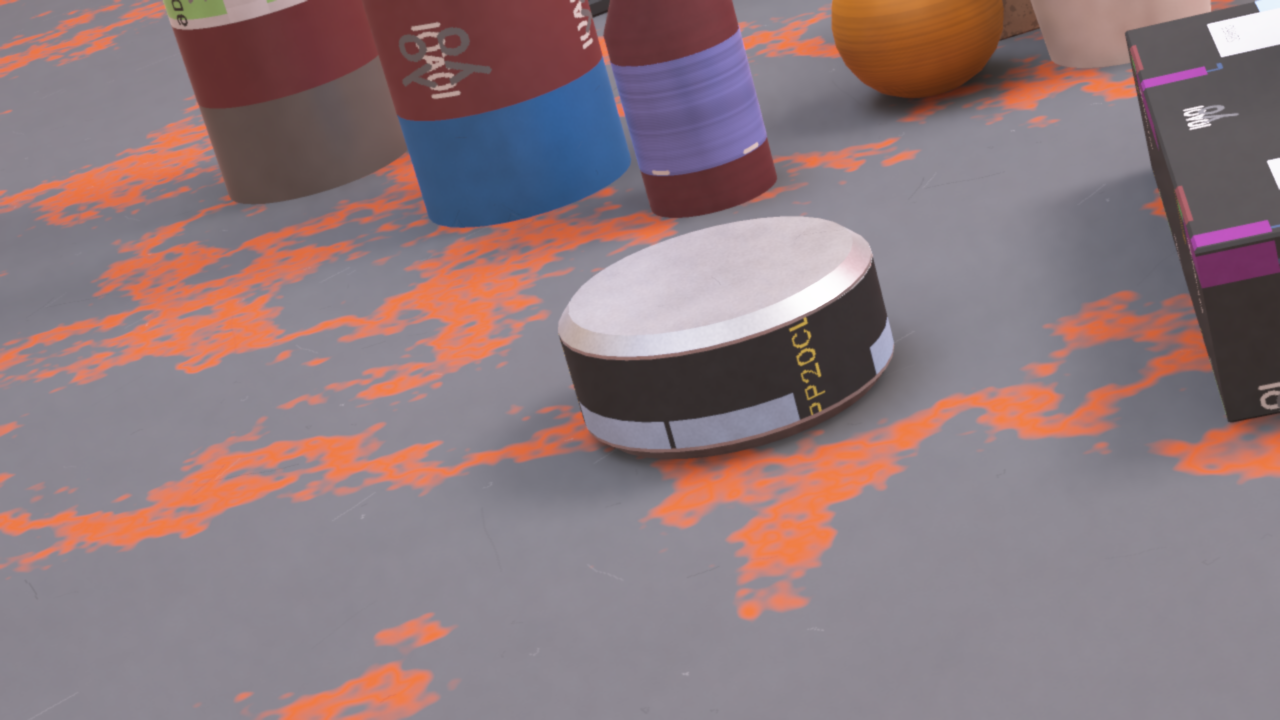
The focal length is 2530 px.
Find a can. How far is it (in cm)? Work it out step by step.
Position in the image: (727, 337)
Edge pixels: (572, 379), (882, 298)
Apparent span = sqrt((882 - 572)^2 + (379 - 298)^2) = 320 px
Actual span: about 8.3 cm
Distance = focal length * actual span / apparent span = 2530 * 8.3 / 320 = 65.6 cm
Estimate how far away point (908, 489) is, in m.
0.595
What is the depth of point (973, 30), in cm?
86.0
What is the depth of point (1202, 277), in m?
0.570
